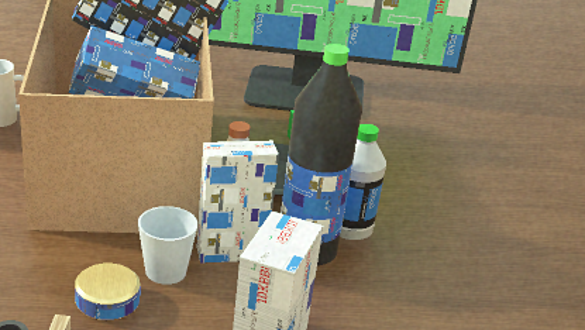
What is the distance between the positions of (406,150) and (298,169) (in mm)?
432

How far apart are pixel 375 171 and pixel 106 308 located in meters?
0.431

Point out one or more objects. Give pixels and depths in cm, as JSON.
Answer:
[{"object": "box", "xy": [131, 69], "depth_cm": 139.0}]

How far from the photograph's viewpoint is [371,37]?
1.706 meters

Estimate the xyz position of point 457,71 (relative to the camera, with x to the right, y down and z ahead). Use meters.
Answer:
(0.296, -0.168, 1.726)

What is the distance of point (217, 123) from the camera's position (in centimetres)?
163.6

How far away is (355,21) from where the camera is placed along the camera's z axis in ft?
5.554

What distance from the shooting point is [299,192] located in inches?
49.08

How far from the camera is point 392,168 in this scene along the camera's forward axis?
61.49 inches

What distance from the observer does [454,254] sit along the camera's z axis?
1.365m

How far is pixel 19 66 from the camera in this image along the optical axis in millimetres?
1754

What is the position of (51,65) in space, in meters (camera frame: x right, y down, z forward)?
(-0.405, -0.169, 1.515)

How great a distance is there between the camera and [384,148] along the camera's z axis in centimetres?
161.7

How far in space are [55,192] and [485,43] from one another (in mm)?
1135
